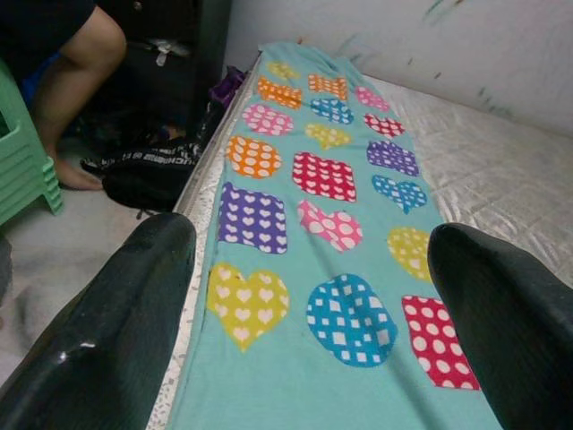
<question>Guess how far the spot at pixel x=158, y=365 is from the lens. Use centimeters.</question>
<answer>7.5cm.</answer>
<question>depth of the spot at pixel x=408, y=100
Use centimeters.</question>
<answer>It's roughly 123.1cm from the lens.</answer>
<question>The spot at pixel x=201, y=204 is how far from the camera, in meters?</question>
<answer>Approximately 0.584m.</answer>
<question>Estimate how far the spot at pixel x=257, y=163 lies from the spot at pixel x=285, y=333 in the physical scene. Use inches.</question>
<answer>About 14.2in, straight-line.</answer>
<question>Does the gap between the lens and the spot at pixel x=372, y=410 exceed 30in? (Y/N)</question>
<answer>N.</answer>
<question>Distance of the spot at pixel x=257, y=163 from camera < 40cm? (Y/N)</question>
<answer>N.</answer>
